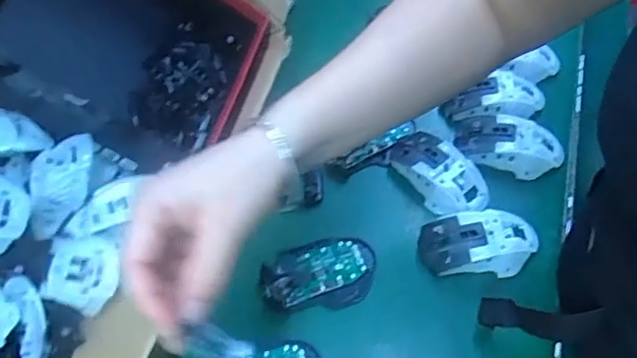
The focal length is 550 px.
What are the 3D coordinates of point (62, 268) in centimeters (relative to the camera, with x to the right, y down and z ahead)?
(-21.8, 7.6, 46.7)

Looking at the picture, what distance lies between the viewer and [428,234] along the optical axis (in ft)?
1.834

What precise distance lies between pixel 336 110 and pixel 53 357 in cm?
33.3

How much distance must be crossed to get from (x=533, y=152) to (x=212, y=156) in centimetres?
39.6

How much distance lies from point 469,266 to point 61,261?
1.223ft

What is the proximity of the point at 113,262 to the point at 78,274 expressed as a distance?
35mm

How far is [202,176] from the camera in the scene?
31.1cm

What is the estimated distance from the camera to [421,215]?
59.1 cm

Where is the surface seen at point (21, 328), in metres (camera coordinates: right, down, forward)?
(-0.258, 0.129, 0.476)

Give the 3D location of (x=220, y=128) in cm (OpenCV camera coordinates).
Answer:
(-9.2, -4.8, 51.9)

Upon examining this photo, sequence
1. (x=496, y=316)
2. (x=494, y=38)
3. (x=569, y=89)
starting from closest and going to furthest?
(x=494, y=38) < (x=496, y=316) < (x=569, y=89)

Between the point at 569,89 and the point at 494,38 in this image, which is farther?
the point at 569,89

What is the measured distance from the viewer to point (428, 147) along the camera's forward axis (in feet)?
1.920

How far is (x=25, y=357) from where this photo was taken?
1.518ft

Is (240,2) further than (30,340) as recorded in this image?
Yes

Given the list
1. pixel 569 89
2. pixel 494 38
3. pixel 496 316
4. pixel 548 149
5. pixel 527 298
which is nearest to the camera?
pixel 494 38

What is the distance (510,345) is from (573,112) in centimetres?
29.1

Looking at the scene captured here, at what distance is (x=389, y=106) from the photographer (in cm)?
37.0

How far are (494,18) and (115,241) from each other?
358 mm

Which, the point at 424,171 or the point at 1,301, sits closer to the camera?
the point at 1,301

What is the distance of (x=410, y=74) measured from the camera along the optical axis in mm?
364

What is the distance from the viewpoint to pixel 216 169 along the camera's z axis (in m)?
0.315

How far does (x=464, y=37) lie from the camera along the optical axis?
14.27 inches
